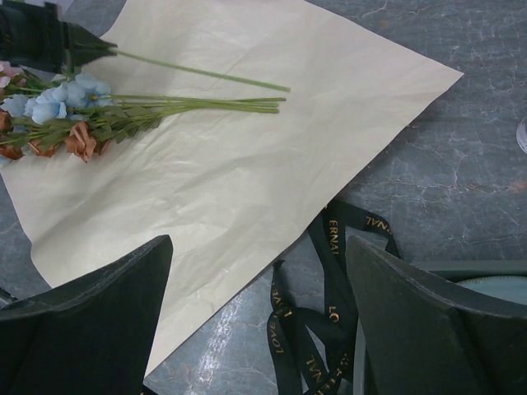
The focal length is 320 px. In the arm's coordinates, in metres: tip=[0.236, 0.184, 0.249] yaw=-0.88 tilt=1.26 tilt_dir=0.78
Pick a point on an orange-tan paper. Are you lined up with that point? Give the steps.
Orange-tan paper: at (231, 183)
Where the gripper would land, going straight down: (312, 292)
Error right in the image ≈ -0.097 m
Error up in the image ≈ 0.144 m
Image right, in the arm's axes = (cos(yaw), sin(yaw)) = (cos(-0.88), sin(-0.88)) = (0.637, -0.771)
Image up, in the arm's axes = (-sin(yaw), cos(yaw)) = (0.771, 0.637)
Move = error right * image right + error up * image up = -0.097 * (0.637, -0.771) + 0.144 * (0.771, 0.637) = (0.049, 0.167) m
Target = tip + move = (0.236, 0.184) + (0.049, 0.167) = (0.285, 0.351) m
Length of the move = sqrt(0.049^2 + 0.167^2) = 0.174 m
Lined up (within 0.02 m)? 0.174 >= 0.02, so no
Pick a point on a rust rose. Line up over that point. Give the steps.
Rust rose: at (81, 143)
Where the gripper would land, going straight down: (312, 292)
Error right in the image ≈ -0.310 m
Error up in the image ≈ 0.209 m
Image right, in the arm's axes = (cos(yaw), sin(yaw)) = (cos(-0.88), sin(-0.88)) = (0.637, -0.771)
Image up, in the arm's axes = (-sin(yaw), cos(yaw)) = (0.771, 0.637)
Move = error right * image right + error up * image up = -0.310 * (0.637, -0.771) + 0.209 * (0.771, 0.637) = (-0.036, 0.372) m
Target = tip + move = (0.236, 0.184) + (-0.036, 0.372) = (0.200, 0.556) m
Length of the move = sqrt((-0.036)^2 + 0.372^2) = 0.374 m
Already lined up (within 0.02 m)? 0.374 >= 0.02, so no
